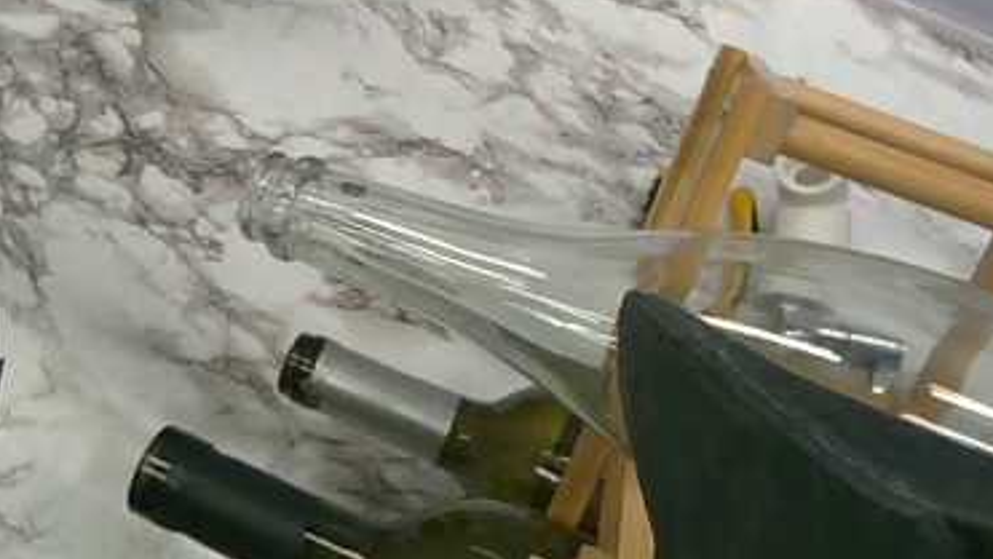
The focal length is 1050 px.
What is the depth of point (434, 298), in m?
0.30
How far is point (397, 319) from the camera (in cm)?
52.2
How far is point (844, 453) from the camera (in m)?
0.09
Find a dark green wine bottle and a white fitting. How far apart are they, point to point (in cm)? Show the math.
Dark green wine bottle: at (507, 448), depth ≈ 37.5 cm
White fitting: at (809, 193), depth ≈ 51.2 cm
Difference across the image ≈ 19.2 cm
Depth difference = 51.2 - 37.5 = 13.7 cm
Total distance = sqrt(difference across the image^2 + depth difference^2) = sqrt(19.2^2 + 13.7^2) = 23.6 cm
